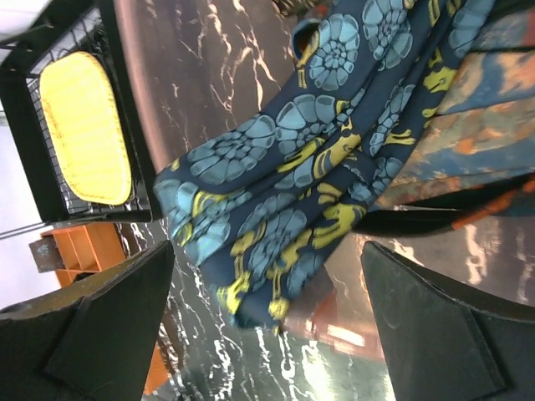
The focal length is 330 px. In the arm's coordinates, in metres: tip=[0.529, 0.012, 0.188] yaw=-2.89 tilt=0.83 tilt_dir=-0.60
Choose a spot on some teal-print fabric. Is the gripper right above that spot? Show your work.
Teal-print fabric: pixel (261, 202)
Where the gripper would land: (324, 215)
Gap right in the image ~ -0.026 m
Gap up in the image ~ 0.010 m
Image right, in the arm's axes = (cos(yaw), sin(yaw)) = (cos(-2.89), sin(-2.89)) = (-0.969, -0.249)
Image up, in the arm's axes = (-sin(yaw), cos(yaw)) = (0.249, -0.969)
Move = gap right * image right + gap up * image up = -0.026 * (-0.969, -0.249) + 0.010 * (0.249, -0.969) = (0.028, -0.003) m
New position = tip + move = (0.529, 0.012) + (0.028, -0.003) = (0.557, 0.009) m
Distance to move = sqrt(0.028**2 + (-0.003)**2) = 0.028 m
Lined up (within 0.02 m)? 0.028 >= 0.02, so no
